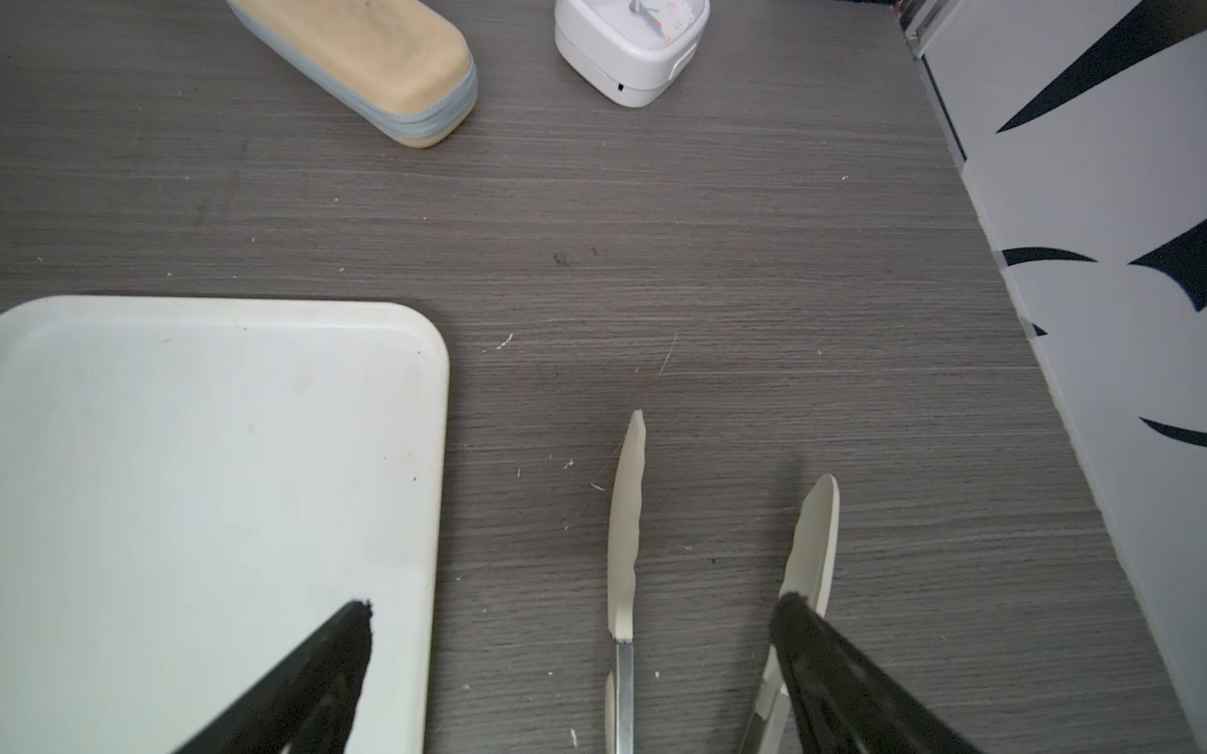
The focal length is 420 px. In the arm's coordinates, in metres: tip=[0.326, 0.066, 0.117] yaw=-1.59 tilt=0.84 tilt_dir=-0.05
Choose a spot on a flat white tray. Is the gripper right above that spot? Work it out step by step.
Flat white tray: at (195, 457)
Going straight down, the gripper lands at: (564, 590)
Offset right in the image ≈ -0.173 m
Offset up in the image ≈ 0.055 m
Image right, in the arm's axes = (cos(yaw), sin(yaw)) = (cos(-1.59), sin(-1.59)) = (-0.019, -1.000)
Image up, in the arm's axes = (-sin(yaw), cos(yaw)) = (1.000, -0.019)
Move = offset right × image right + offset up × image up = -0.173 × (-0.019, -1.000) + 0.055 × (1.000, -0.019) = (0.058, 0.172) m
New position = tip + move = (0.326, 0.066) + (0.058, 0.172) = (0.384, 0.238) m
Distance to move = √(0.058² + 0.172²) = 0.182 m
Lined up (within 0.02 m)? 0.182 ≥ 0.02, so no
